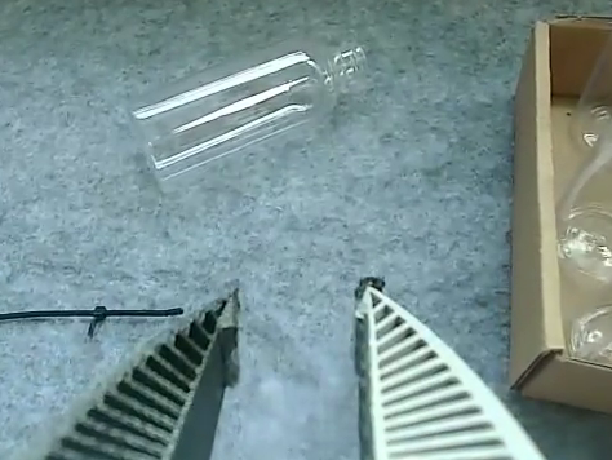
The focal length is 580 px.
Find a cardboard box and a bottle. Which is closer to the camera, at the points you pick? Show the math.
Cardboard box: at (567, 44), depth ≈ 25.1 cm
Bottle: at (194, 122), depth ≈ 29.0 cm
Comparison: 25.1 < 29.0
Closer: cardboard box
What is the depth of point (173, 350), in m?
0.113
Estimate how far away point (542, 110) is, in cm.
22.4
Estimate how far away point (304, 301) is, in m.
0.231
